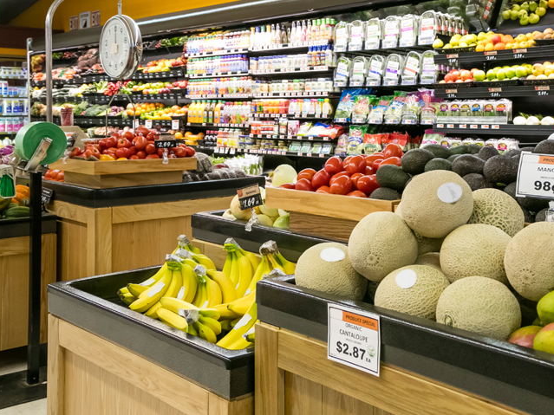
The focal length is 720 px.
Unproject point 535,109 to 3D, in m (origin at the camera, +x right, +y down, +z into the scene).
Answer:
(2.09, -0.79, 5.70)

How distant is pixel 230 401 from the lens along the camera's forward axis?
154 cm

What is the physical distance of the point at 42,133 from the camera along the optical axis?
10.9 ft

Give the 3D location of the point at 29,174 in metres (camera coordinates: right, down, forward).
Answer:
(-1.16, -0.16, 3.48)

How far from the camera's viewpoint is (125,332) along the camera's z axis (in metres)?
1.81

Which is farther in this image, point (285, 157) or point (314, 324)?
point (285, 157)

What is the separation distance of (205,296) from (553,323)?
1.22 meters

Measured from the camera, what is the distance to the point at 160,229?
3.89 m

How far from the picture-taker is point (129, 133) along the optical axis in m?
4.03

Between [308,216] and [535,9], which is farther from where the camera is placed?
[535,9]

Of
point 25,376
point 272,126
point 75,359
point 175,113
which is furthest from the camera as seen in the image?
point 175,113

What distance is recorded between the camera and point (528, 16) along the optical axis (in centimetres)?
562

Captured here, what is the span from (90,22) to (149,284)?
383 inches

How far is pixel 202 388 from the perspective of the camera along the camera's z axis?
1610mm

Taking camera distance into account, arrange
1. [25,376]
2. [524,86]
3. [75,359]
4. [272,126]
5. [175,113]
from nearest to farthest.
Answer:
[75,359], [25,376], [524,86], [272,126], [175,113]

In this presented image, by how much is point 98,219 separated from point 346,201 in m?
1.74

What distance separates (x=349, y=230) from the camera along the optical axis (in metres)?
2.25

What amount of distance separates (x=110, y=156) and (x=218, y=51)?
4.41 metres

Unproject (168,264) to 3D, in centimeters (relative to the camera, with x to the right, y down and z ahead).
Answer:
(-32, 17, 217)

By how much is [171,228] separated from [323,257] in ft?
8.17

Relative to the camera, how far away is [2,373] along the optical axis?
356cm

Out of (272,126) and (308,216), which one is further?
(272,126)

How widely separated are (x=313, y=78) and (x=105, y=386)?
224 inches
